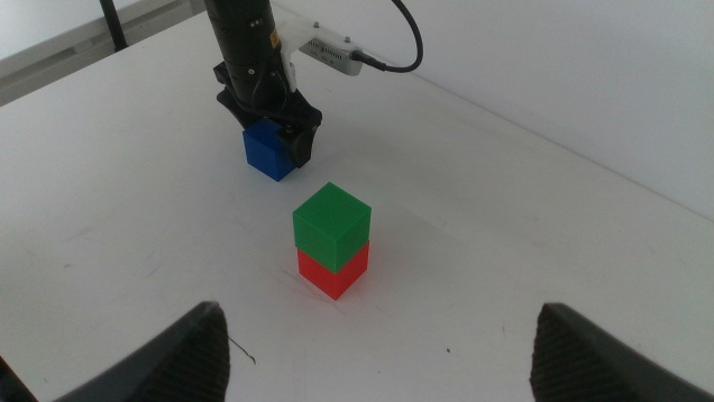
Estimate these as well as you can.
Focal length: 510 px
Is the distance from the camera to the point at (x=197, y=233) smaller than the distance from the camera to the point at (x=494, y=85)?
yep
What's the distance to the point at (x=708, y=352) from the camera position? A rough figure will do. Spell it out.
twenty inches
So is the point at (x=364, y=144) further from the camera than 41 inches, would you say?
nope
